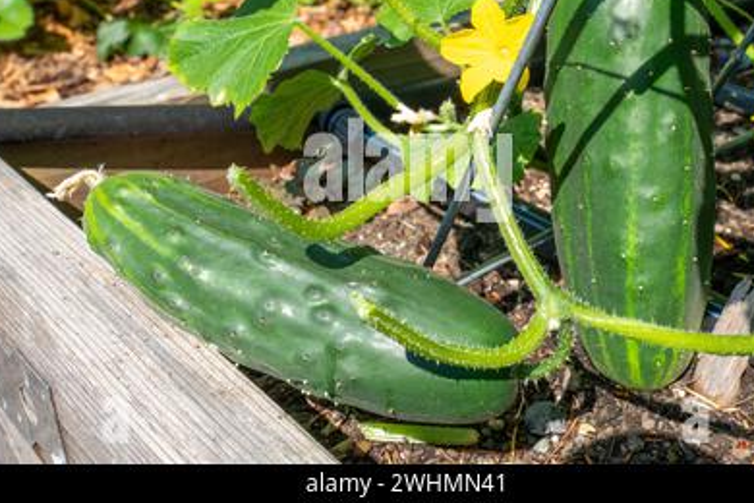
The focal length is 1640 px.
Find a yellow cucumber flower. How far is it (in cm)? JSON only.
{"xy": [488, 47], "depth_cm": 70.8}
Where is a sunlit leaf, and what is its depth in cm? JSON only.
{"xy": [238, 45], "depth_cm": 75.0}
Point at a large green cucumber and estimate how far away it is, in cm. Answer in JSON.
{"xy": [631, 142], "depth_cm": 69.1}
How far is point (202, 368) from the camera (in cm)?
65.2
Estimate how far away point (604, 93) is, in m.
0.695
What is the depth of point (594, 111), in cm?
69.8
